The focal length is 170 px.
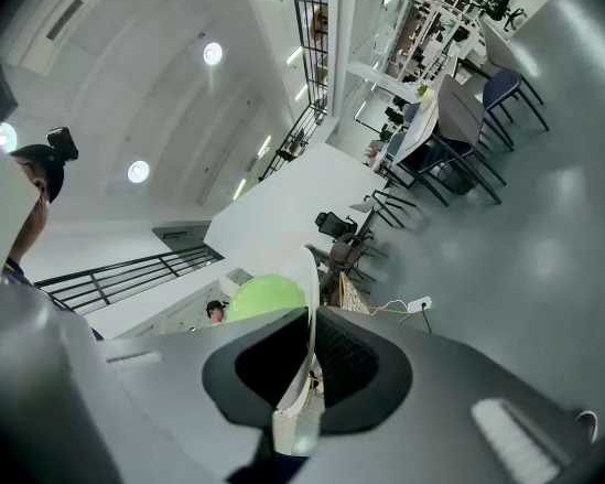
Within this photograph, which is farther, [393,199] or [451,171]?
[393,199]

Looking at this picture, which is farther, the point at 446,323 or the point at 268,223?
the point at 268,223

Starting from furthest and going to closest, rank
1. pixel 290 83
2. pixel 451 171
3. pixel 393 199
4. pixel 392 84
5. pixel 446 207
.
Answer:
pixel 290 83, pixel 392 84, pixel 393 199, pixel 446 207, pixel 451 171

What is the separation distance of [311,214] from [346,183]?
1175 millimetres

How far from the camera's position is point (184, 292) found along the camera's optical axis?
9.546 ft

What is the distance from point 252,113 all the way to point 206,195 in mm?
4338

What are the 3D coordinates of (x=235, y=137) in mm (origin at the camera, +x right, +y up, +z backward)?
(-3045, 4549, -6325)

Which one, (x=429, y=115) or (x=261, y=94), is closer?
(x=429, y=115)

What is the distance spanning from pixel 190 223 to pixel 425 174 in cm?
712.4

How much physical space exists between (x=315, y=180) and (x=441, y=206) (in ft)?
9.964

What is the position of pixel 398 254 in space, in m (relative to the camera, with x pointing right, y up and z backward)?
(1.228, -0.174, -1.959)

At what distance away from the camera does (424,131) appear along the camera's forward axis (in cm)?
79.9

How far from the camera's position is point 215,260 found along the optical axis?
4.715 m

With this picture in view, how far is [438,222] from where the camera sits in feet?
4.716

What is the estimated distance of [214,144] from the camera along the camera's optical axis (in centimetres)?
573.0

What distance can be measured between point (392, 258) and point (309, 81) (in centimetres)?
618.2

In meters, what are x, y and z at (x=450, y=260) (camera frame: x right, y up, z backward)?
(1.188, -0.178, -1.072)

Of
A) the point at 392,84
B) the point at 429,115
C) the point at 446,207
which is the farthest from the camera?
the point at 392,84

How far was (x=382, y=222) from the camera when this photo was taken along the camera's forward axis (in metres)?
3.088

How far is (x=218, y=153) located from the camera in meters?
6.205

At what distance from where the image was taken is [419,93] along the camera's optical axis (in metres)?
0.911

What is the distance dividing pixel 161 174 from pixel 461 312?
24.520 feet

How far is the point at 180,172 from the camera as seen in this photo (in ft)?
16.985
